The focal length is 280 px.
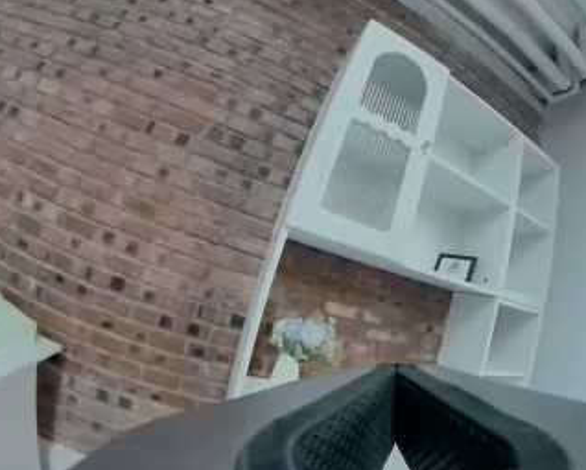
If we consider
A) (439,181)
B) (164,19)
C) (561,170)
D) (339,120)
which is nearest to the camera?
(339,120)

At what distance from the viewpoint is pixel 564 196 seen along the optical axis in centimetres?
98.4

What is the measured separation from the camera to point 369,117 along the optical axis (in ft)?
2.10

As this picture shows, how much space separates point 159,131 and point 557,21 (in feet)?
6.75

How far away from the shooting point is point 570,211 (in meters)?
0.94

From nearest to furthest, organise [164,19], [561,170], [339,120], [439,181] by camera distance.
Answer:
[339,120]
[439,181]
[164,19]
[561,170]

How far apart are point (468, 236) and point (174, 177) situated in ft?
3.36

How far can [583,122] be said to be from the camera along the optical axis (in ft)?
3.00

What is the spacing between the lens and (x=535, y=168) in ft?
2.80

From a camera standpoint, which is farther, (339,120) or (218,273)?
(218,273)

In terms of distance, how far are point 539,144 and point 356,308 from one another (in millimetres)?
1502

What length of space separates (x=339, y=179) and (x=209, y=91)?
59.2 cm

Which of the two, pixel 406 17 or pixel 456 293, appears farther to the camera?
pixel 406 17

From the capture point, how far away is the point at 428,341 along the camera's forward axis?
38.31 inches

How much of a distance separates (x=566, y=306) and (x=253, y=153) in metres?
1.50

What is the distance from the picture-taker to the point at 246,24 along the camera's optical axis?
0.93 meters

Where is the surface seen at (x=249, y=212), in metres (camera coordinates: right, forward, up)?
(-0.136, 0.903, 0.068)

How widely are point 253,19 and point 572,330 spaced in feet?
6.25

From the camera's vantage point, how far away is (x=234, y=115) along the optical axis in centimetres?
91.0

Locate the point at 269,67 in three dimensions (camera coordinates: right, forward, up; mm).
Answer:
(-112, 936, 591)

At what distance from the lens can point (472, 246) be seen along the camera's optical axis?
0.85 m

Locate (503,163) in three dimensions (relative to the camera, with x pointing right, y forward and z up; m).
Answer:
(0.769, 0.812, 0.278)

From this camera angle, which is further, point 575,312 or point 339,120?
point 575,312
